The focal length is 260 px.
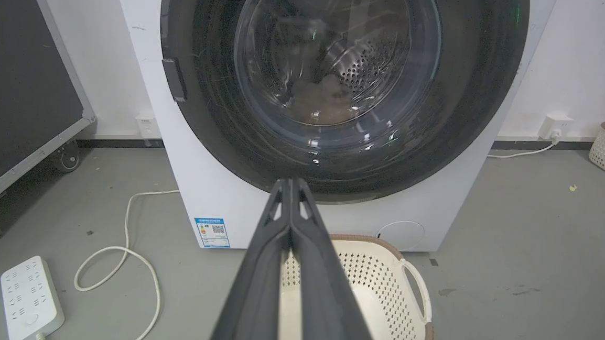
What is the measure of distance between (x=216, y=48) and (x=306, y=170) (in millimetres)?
245

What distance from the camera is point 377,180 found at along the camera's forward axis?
46.4 cm

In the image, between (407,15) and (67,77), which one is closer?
(407,15)

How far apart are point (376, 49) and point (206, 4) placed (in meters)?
0.261

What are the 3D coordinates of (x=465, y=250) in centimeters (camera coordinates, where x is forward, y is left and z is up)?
(70.1, -44.7, -22.0)

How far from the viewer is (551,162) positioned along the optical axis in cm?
103.5

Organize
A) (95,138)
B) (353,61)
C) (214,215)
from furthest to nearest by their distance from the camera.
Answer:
(95,138), (214,215), (353,61)

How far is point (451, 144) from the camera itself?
414 millimetres

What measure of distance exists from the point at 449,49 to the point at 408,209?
33.2cm

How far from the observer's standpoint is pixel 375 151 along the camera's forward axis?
449mm

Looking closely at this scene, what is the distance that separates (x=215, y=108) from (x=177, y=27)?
0.403 ft

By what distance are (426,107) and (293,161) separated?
237mm

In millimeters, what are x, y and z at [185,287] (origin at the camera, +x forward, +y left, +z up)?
(605, 283, -285)

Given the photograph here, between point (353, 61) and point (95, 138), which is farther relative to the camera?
point (95, 138)

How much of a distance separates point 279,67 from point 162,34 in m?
0.179

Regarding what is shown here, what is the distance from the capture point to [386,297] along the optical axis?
1.786 ft

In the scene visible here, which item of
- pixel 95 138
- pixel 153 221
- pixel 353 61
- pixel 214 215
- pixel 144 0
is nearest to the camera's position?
pixel 144 0

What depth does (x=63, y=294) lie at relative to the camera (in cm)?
58.3

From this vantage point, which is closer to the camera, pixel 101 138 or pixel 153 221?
pixel 153 221

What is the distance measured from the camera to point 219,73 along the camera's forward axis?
1.288 feet

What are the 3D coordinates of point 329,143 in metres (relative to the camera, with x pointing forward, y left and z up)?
(0.489, -0.051, 0.050)

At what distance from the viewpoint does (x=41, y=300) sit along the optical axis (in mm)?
541

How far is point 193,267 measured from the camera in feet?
2.129
